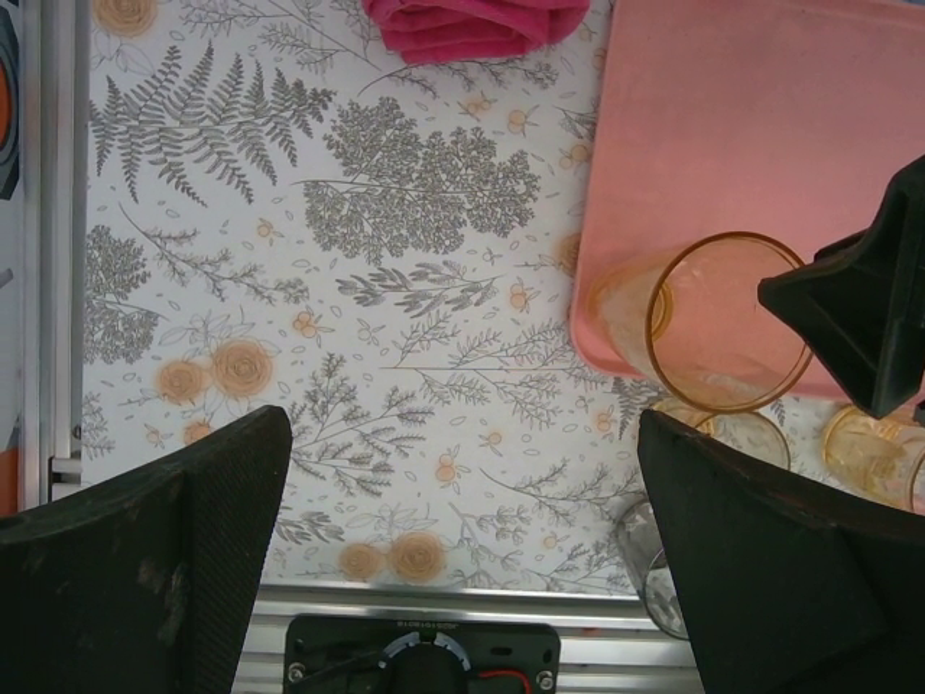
aligned with the pink towel located at <428, 29> within 10 mm? No
how far ahead along the gripper direction is the pink towel located at <428, 29> About 288 mm along the axis.
What is the forward (approach-axis) distance from the jaw tips to the salmon-pink tray located at <766, 116>? Close to 290 mm.
Sideways move to line up with the salmon-pink tray located at <766, 116>, please. Close to 207 mm to the right.
